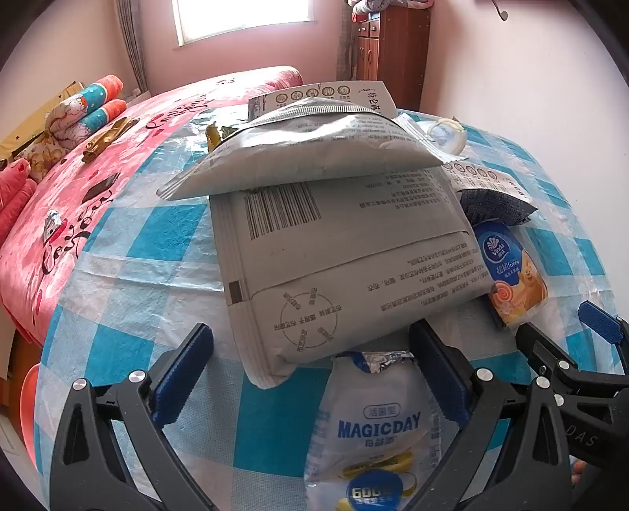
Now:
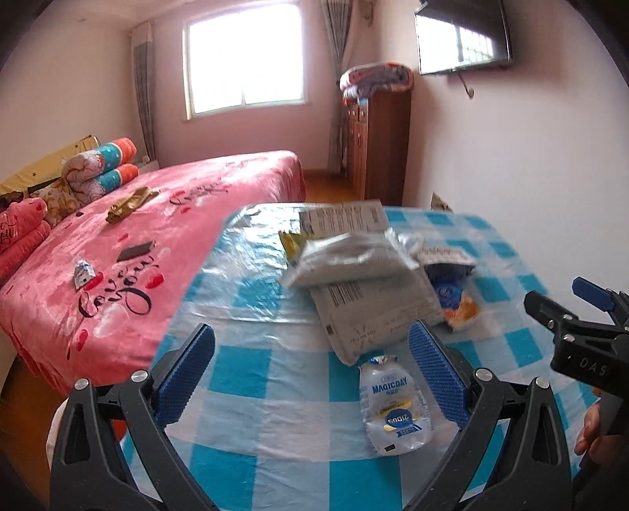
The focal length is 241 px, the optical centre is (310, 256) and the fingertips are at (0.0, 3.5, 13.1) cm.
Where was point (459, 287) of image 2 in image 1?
[516, 243]
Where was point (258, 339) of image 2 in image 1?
[141, 319]
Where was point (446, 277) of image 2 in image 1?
[493, 219]
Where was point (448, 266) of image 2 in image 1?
[499, 199]
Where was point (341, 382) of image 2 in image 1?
[259, 431]
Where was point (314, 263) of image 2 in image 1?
[221, 150]
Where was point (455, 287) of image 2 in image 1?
[510, 242]
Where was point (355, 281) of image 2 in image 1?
[303, 183]
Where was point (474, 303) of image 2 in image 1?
[538, 277]
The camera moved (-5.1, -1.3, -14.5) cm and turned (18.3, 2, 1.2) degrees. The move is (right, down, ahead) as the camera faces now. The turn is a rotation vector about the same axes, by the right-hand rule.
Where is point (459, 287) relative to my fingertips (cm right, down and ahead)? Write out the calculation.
Match in image 1: (516, 243)
Lens distortion: too large to triangulate
Estimated depth ≈ 27.3 cm
Right of the camera ≈ 19.6 cm
Down from the camera ≈ 4.1 cm
Offset = (right, down, depth) - fingertips = (19.6, 4.1, 27.3) - (0.0, 3.5, 13.1) = (19.6, 0.6, 14.2) cm
Would closing now pinch that exact spot? no
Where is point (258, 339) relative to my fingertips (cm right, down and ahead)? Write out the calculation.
Match in image 1: (141, 319)
Lens distortion: too large to triangulate
Estimated depth ≈ 24.0 cm
Right of the camera ≈ -5.5 cm
Down from the camera ≈ 8.8 cm
Offset = (right, down, depth) - fingertips = (-5.5, 8.8, 24.0) - (0.0, 3.5, 13.1) = (-5.5, 5.3, 10.9) cm
Would closing now pinch that exact spot? no
